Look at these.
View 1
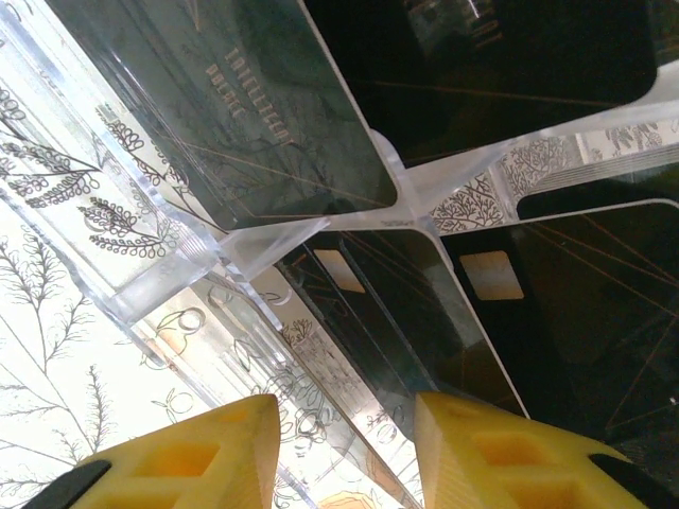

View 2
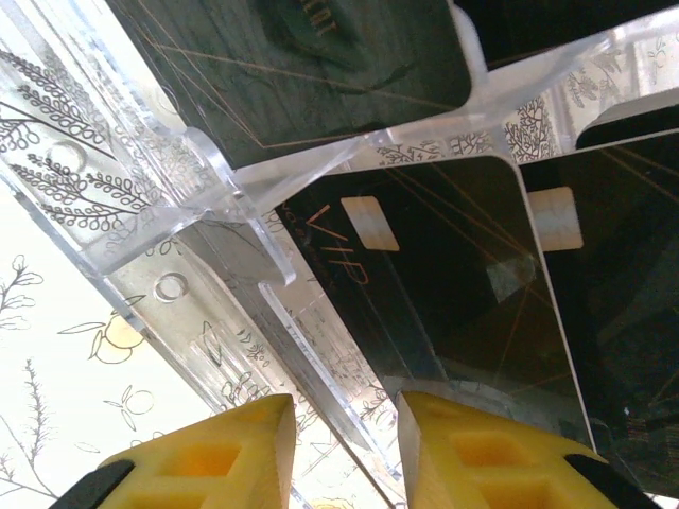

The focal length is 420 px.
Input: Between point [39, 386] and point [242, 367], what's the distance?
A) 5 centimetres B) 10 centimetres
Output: A)
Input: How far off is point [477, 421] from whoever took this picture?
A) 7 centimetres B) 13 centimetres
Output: A)
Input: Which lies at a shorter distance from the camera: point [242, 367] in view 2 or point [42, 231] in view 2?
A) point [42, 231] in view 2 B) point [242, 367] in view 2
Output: A)
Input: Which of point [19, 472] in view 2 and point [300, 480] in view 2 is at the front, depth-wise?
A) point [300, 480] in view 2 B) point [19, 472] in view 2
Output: B)
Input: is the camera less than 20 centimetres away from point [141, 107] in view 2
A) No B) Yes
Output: B)
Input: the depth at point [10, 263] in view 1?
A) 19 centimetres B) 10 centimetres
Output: B)
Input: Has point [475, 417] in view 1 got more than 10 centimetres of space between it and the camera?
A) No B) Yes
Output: A)
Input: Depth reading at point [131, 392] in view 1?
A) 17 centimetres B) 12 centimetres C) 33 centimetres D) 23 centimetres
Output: B)
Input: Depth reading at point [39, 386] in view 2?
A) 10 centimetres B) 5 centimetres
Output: A)
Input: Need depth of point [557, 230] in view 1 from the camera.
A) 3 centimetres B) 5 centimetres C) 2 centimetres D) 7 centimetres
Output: D)
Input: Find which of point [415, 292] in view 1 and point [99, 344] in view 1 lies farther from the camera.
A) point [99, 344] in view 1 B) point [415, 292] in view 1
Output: A)
